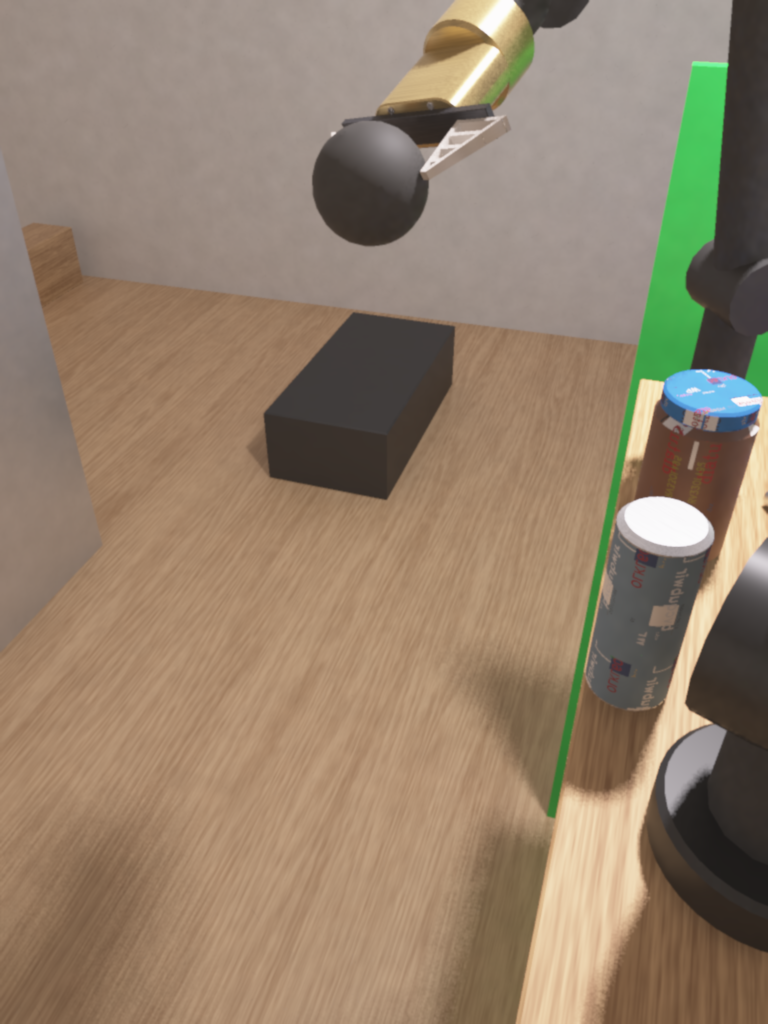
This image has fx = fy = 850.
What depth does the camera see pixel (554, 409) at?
268.0 cm

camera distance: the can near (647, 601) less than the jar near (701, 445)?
yes

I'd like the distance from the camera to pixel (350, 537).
216.2 cm

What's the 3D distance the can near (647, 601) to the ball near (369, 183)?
29.2 cm

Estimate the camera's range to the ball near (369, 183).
50.3 cm

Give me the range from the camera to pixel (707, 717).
39.3 cm

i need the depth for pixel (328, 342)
258.4 cm

